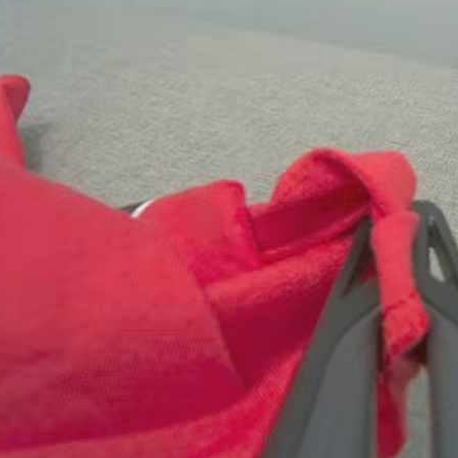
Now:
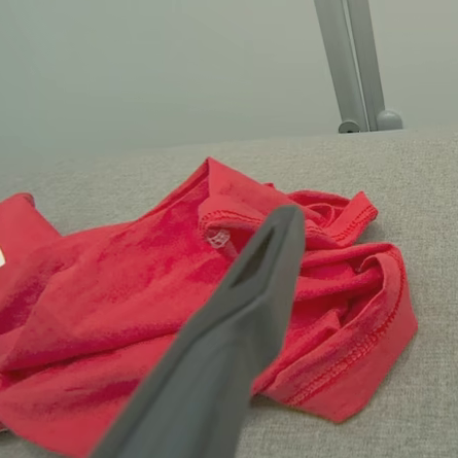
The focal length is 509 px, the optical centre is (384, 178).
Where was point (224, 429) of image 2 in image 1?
on the gripper
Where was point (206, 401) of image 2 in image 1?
on the gripper
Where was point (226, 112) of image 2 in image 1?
out of view
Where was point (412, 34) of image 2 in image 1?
out of view
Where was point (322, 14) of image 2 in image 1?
out of view
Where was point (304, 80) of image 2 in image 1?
out of view
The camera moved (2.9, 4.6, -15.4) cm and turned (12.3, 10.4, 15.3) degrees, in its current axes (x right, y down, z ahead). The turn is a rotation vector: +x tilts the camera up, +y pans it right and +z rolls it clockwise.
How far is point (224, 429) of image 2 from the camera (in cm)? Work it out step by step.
Match in image 1: it moves with the camera, so can't triangulate
Depth ≈ 6.8 cm
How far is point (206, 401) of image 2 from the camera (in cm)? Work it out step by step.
Match in image 1: it moves with the camera, so can't triangulate
Depth ≈ 6.6 cm
